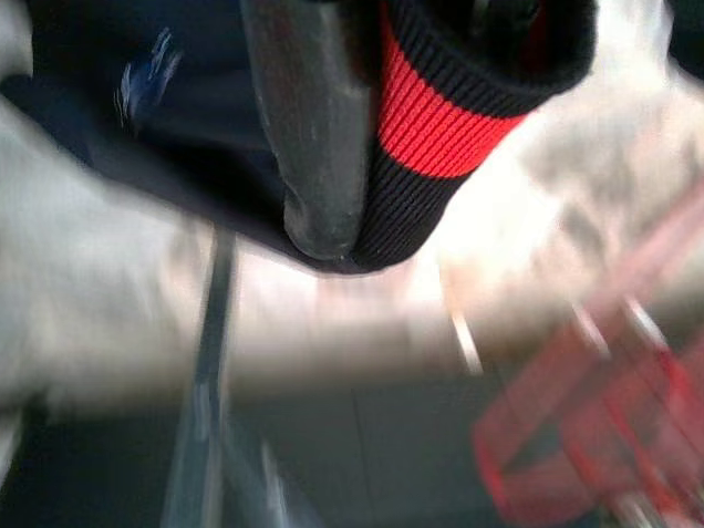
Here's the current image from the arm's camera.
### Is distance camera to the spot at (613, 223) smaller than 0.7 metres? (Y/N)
N

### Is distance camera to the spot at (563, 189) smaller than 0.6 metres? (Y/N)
N

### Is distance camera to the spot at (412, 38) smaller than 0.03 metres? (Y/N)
N

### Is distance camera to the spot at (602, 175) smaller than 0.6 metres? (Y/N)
N

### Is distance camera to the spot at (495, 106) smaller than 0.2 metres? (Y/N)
Y

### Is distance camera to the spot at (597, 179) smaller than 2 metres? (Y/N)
Y

